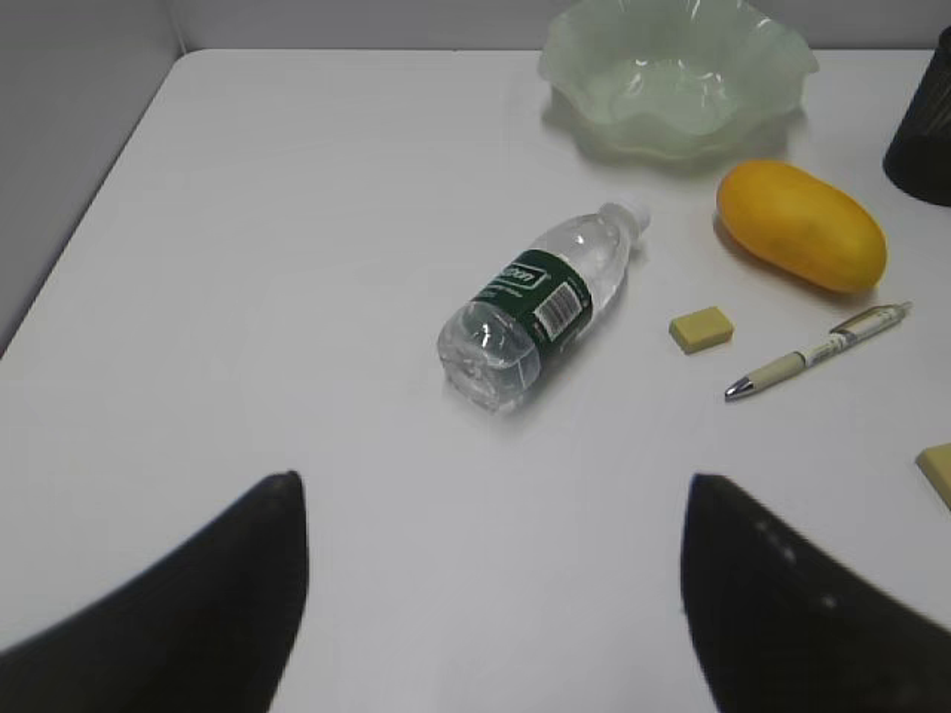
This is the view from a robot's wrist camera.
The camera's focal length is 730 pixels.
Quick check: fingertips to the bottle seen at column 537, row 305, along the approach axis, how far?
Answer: 27.5 cm
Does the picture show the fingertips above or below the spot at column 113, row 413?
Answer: below
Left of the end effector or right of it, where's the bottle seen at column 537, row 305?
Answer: right
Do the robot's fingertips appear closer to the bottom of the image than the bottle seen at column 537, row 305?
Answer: yes
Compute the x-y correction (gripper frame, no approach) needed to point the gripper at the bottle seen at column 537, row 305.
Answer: right by 2.9 cm, down by 5.8 cm
